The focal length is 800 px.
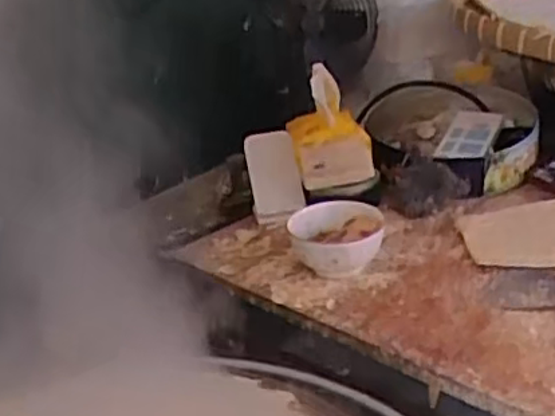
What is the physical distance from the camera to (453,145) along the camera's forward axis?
1212 millimetres

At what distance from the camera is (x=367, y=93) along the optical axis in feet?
4.811

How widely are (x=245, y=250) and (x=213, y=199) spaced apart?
0.187 m

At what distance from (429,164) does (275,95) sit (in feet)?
1.437

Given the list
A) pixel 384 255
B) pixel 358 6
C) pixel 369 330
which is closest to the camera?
pixel 369 330

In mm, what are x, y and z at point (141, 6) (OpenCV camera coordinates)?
(-219, -326, 1320)

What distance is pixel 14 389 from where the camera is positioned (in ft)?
2.507

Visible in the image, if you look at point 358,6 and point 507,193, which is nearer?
point 507,193

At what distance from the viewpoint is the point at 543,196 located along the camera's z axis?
1.070 m

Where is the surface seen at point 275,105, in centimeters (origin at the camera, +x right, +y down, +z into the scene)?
(-0.3, -19.1, 149.5)

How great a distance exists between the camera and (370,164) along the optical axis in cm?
110.6

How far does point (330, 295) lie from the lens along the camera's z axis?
92.7cm

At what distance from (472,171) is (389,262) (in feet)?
0.677

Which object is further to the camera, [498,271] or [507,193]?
[507,193]

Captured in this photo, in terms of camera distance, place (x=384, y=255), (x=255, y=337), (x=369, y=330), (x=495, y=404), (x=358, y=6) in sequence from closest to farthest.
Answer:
(x=495, y=404) → (x=369, y=330) → (x=384, y=255) → (x=255, y=337) → (x=358, y=6)

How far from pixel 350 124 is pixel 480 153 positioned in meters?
0.191

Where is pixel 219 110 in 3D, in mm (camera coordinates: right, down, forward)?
(-107, -181, 1502)

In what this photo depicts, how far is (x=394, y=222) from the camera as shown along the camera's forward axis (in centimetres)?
105.6

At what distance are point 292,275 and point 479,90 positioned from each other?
54.2 centimetres

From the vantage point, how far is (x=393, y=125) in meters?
1.265

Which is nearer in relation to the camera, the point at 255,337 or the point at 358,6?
the point at 255,337

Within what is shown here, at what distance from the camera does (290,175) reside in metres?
1.147

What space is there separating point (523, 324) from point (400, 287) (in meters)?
0.159
